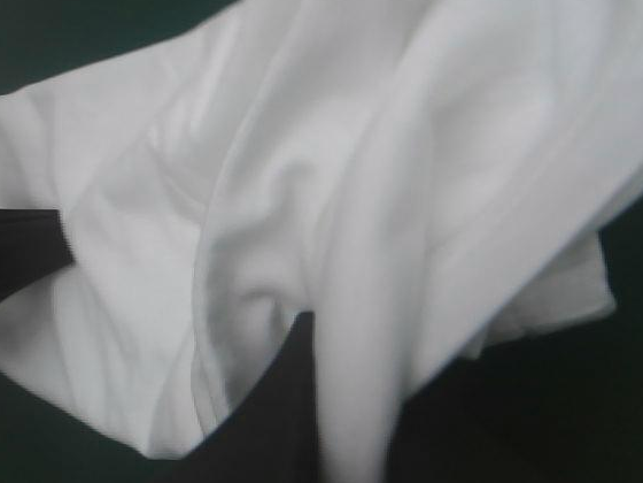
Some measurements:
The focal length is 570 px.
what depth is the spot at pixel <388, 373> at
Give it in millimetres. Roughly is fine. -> ~93 mm.
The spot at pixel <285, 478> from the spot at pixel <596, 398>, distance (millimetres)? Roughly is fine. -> ~106 mm.
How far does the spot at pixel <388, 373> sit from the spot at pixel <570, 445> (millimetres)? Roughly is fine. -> ~81 mm.
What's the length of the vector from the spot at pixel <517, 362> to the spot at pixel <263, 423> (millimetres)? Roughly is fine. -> ~97 mm.
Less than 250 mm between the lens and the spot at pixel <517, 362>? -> Yes.
